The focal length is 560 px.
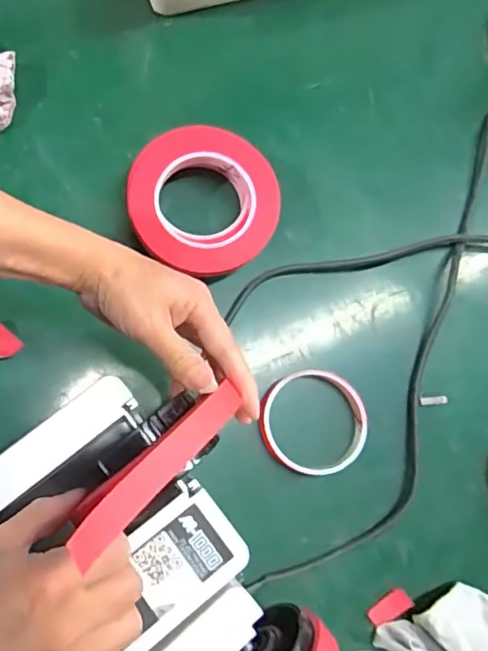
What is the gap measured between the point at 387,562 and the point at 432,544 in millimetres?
38

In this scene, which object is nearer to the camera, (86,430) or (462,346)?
(86,430)

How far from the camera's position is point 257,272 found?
0.51 m

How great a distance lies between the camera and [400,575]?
1.580 ft

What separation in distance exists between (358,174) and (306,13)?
0.17 metres

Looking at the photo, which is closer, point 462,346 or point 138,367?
point 138,367

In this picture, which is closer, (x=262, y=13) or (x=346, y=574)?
(x=346, y=574)

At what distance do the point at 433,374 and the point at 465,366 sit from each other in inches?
1.20

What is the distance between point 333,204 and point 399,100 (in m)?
0.12

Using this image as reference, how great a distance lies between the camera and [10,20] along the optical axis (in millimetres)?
496

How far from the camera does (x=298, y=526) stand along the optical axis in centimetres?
47.5

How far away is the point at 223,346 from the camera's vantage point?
32.6 centimetres

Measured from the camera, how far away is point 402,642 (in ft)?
1.52

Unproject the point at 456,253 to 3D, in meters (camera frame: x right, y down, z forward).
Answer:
(0.178, -0.065, 0.540)

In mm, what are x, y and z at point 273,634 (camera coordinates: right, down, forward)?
(13, 178, 339)

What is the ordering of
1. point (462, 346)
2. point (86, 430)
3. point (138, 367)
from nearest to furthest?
1. point (86, 430)
2. point (138, 367)
3. point (462, 346)

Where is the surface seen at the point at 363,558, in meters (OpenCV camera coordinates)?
(0.088, 0.184, 0.479)

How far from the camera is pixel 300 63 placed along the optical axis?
1.788 ft

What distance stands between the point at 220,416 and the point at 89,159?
0.991ft

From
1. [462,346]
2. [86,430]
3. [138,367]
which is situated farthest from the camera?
[462,346]

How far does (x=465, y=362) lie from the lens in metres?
0.53

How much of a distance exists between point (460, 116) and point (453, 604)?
42.4cm

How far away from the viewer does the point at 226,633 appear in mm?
318
